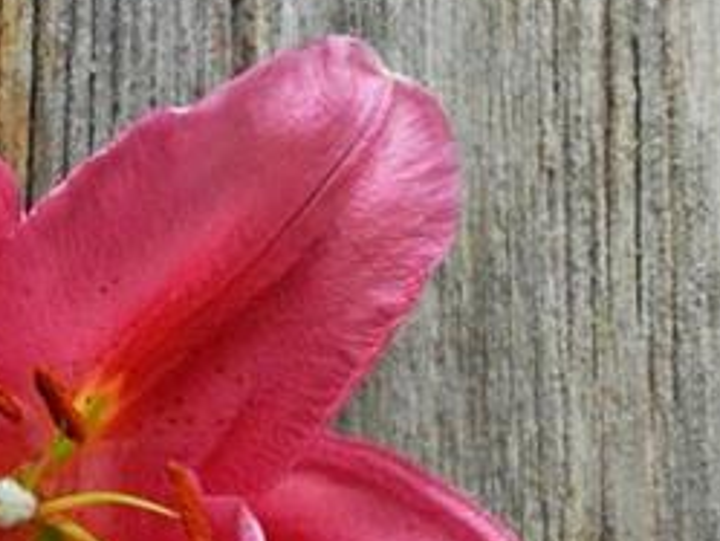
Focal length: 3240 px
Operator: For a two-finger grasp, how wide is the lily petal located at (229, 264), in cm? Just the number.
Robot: 5.7
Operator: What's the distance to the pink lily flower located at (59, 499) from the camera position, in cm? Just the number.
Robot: 54.3
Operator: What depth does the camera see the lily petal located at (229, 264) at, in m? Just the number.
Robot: 0.538
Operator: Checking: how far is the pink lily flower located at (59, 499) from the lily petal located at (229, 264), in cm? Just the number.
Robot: 4.8
